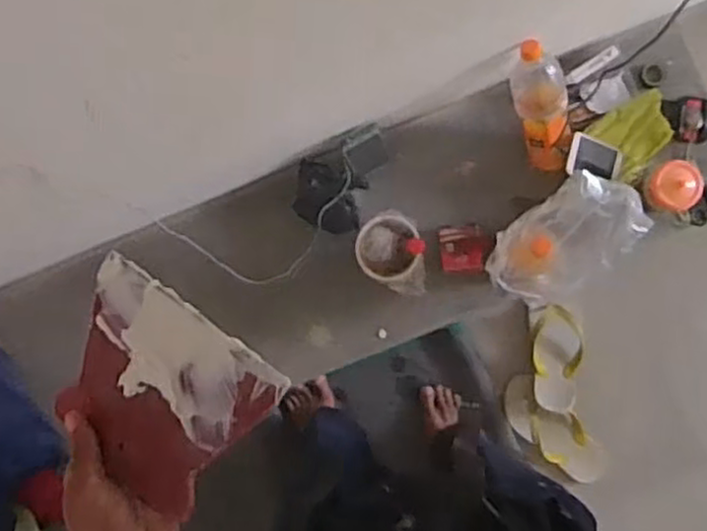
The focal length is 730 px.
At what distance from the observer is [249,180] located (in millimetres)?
1283

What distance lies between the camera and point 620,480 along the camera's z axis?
4.229ft

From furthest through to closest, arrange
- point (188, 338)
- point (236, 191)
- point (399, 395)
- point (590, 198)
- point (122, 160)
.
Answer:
1. point (399, 395)
2. point (236, 191)
3. point (122, 160)
4. point (590, 198)
5. point (188, 338)

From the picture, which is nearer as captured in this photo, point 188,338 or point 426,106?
point 188,338

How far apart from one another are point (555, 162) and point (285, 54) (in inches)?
18.68

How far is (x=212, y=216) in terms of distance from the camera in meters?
1.28

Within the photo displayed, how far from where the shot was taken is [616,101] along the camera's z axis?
4.140 ft

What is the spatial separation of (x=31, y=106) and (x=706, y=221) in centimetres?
109.5

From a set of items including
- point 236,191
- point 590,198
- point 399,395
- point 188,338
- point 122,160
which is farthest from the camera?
point 399,395

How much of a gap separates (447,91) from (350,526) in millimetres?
857

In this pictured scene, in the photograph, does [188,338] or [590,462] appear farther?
[590,462]

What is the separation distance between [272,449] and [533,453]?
47.7 cm

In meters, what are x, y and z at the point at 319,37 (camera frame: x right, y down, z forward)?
(-0.053, -0.366, 1.180)

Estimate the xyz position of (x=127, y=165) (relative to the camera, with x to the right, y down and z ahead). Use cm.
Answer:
(-35.3, -15.7, 116.2)

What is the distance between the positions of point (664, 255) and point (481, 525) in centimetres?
88.0

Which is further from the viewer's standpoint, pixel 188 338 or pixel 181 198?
pixel 181 198

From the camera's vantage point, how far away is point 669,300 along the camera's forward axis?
1.25m

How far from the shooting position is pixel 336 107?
4.105 ft

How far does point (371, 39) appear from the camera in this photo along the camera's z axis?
47.30 inches

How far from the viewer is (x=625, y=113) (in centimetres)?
125.2

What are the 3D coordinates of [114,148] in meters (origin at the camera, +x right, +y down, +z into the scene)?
(-0.365, -0.179, 1.139)

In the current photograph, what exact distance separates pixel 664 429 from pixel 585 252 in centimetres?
40.8

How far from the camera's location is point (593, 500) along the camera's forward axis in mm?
1313
